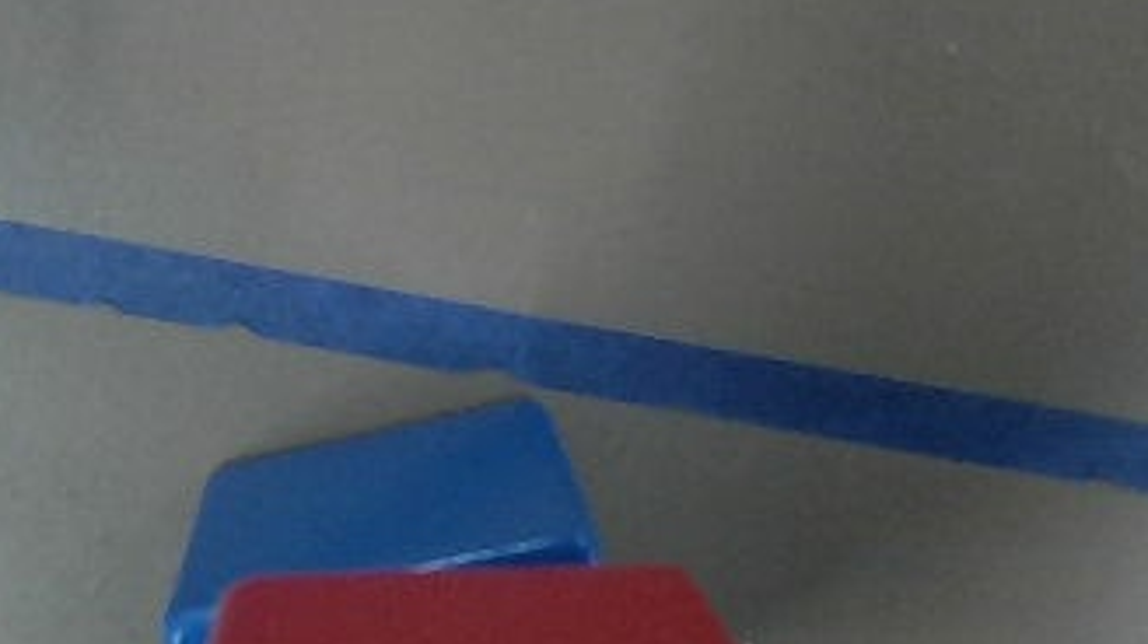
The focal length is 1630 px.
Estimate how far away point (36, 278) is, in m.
0.220
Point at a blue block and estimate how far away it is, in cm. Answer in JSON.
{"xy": [474, 484], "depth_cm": 19.6}
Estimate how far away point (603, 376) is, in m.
0.223
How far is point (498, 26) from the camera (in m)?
0.212
